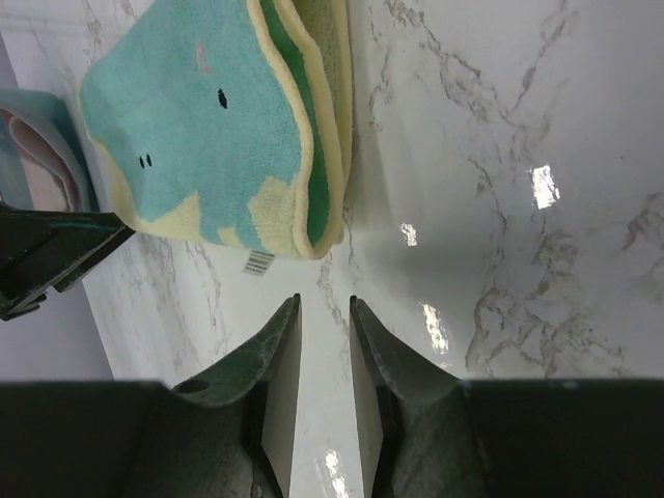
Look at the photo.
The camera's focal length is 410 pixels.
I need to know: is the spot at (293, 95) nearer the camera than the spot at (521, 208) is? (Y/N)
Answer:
N
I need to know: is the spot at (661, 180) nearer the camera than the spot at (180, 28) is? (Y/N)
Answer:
Y
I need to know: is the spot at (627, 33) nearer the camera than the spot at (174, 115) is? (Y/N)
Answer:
Y
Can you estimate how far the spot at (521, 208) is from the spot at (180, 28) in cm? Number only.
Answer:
16.2
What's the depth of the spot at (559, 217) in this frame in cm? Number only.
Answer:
10.6
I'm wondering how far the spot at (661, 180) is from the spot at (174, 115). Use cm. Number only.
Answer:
20.8
